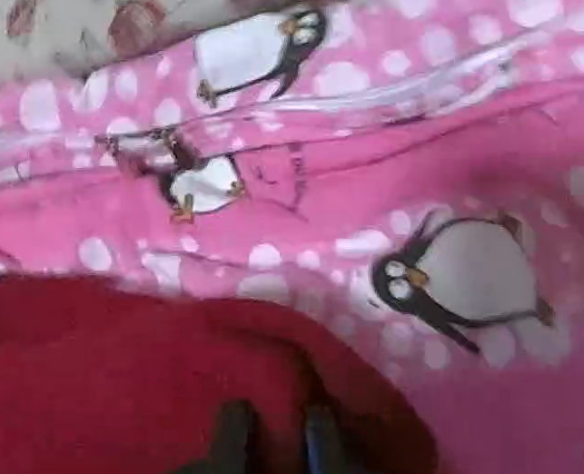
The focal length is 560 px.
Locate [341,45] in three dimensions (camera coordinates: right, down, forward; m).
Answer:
(0.016, -0.063, 0.175)

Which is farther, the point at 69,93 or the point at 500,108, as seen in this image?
the point at 69,93

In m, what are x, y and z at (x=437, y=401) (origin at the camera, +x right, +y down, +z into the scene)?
(0.038, 0.042, 0.135)

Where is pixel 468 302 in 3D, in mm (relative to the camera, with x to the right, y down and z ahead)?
(50, 18, 151)

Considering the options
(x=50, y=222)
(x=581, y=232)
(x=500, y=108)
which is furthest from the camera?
(x=50, y=222)

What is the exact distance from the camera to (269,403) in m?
0.112

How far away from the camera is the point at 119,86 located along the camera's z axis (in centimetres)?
19.4

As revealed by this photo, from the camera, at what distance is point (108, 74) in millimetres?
195

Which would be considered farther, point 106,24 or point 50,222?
point 50,222

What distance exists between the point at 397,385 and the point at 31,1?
201 mm

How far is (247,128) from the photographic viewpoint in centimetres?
19.9

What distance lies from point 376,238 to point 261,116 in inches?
2.36

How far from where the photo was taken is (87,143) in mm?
204

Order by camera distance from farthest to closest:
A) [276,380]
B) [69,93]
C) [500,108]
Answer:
[69,93] → [500,108] → [276,380]

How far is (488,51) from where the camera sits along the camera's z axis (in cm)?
16.8

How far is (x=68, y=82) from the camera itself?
0.647ft

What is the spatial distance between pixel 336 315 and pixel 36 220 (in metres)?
0.139

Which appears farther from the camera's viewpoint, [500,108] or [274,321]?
[500,108]

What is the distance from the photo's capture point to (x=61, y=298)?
0.633 feet

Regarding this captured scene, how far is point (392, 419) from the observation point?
0.368 ft

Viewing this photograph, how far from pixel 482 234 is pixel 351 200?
4.7cm

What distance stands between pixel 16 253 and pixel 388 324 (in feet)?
0.531

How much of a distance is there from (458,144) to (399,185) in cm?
2.5
